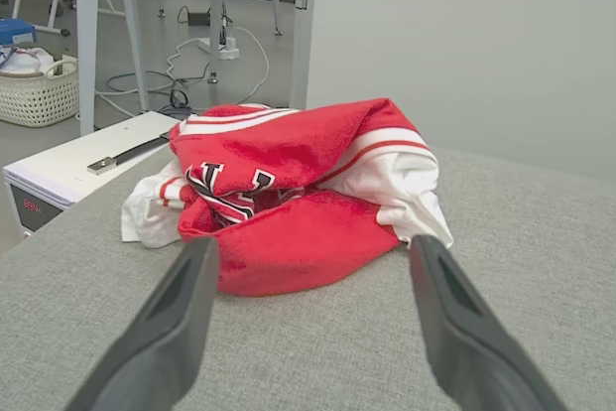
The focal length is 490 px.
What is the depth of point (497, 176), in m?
0.437
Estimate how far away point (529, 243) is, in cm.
34.0
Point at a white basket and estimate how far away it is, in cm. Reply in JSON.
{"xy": [31, 99], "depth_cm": 127.6}
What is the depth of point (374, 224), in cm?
32.2
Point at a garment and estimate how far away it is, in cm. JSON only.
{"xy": [321, 213], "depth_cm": 31.9}
